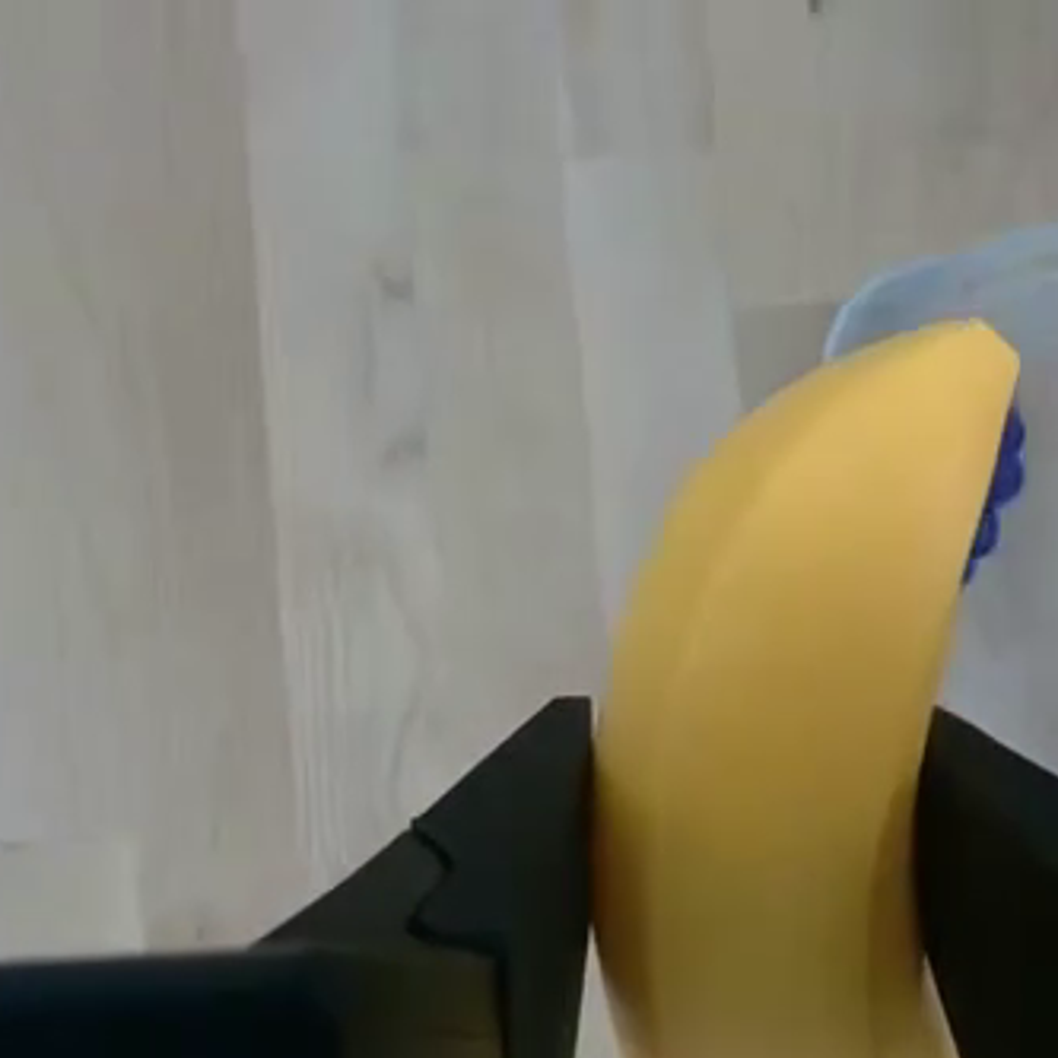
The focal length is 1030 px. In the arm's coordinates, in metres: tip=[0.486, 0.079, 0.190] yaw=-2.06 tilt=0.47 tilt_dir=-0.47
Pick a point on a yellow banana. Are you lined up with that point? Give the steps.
Yellow banana: pixel (795, 700)
Where the gripper would land: (767, 761)
Gap right in the picture ≈ 0.000 m
Gap up in the picture ≈ 0.006 m
Picture right, in the arm's axes = (cos(yaw), sin(yaw)) = (cos(-2.06), sin(-2.06)) = (-0.470, -0.883)
Picture up, in the arm's axes = (-sin(yaw), cos(yaw)) = (0.883, -0.470)
Move = gap right × picture right + gap up × picture up = 0.000 × (-0.470, -0.883) + 0.006 × (0.883, -0.470) = (0.005, -0.003) m
Target = tip + move = (0.486, 0.079) + (0.005, -0.003) = (0.491, 0.076) m
Length of the move = √(0.005² + (-0.003)²) = 0.006 m
Lined up (within 0.02 m)? 0.006 < 0.02, so yes
